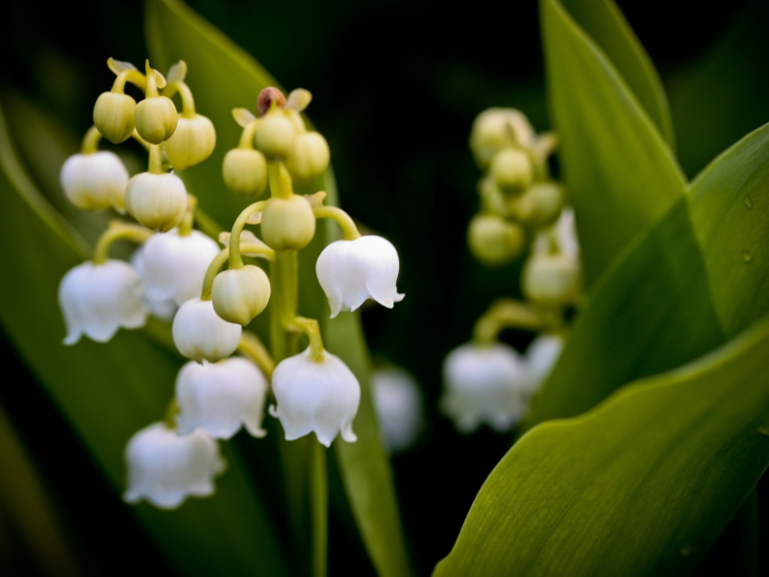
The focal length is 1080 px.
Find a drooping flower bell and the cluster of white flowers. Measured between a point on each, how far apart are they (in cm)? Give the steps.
Drooping flower bell: at (315, 397), depth ≈ 8.9 cm
Cluster of white flowers: at (212, 290), depth ≈ 8.4 cm
Gap in the image plane ≈ 1.2 cm
Depth gap = 8.9 − 8.4 = 0.5 cm
Distance = √(gap in the image plane² + depth gap²) = √(1.2² + 0.5²) = 1.3 cm
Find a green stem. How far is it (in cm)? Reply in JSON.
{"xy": [238, 230], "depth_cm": 8.5}
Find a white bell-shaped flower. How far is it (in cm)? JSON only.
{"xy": [170, 465], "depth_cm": 10.5}
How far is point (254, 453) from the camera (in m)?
0.120
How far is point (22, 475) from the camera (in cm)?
13.1
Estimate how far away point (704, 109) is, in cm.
13.8
